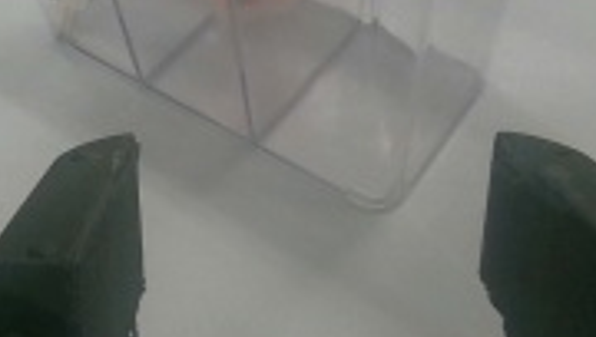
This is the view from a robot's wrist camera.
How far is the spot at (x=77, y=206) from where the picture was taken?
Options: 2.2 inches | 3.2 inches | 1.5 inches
3.2 inches
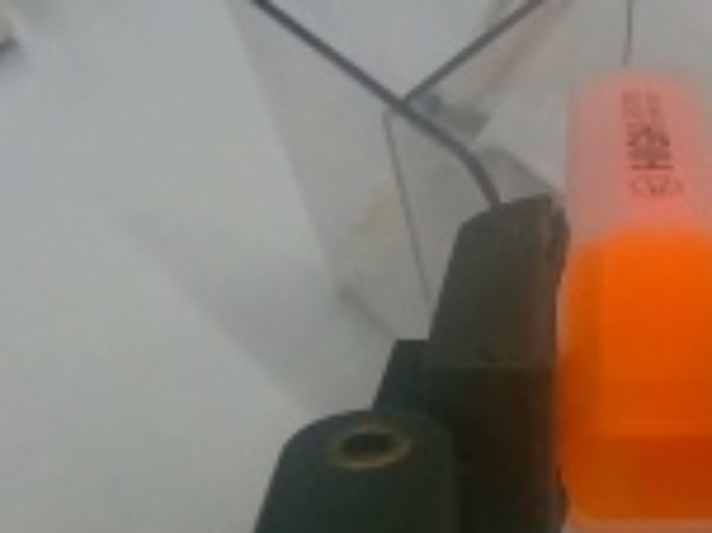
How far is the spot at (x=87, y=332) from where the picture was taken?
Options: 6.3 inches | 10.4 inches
10.4 inches
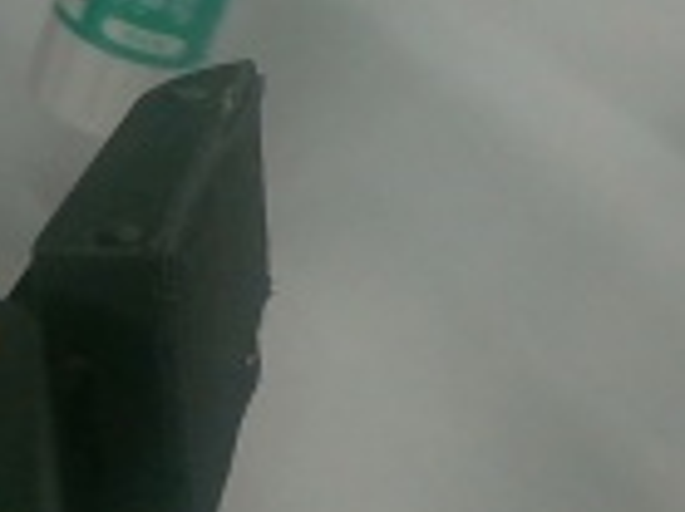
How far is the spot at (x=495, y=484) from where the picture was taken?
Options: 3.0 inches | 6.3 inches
6.3 inches
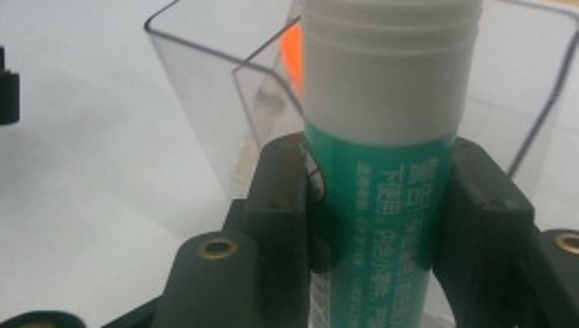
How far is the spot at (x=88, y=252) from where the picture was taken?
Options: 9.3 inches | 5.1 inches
9.3 inches
